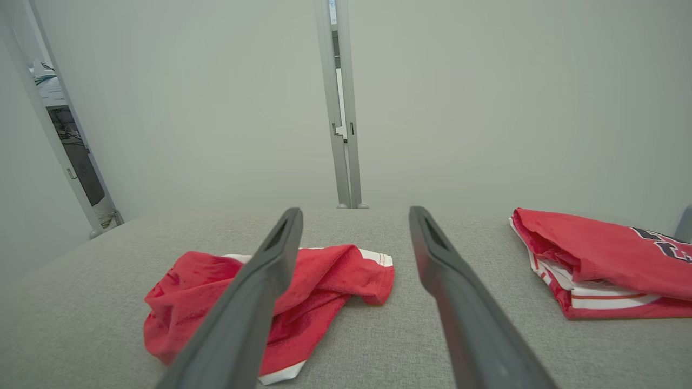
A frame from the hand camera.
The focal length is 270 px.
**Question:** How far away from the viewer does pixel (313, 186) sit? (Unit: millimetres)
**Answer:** Its depth is about 900mm.

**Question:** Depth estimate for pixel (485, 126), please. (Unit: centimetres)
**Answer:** 71.7cm from the camera.

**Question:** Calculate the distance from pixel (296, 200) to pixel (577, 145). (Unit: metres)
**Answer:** About 0.834m, straight-line.

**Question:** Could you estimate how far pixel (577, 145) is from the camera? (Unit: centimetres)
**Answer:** Its depth is about 68.3cm.

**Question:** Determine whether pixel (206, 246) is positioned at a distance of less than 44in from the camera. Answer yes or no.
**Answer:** yes

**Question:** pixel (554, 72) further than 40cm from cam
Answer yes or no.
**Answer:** yes

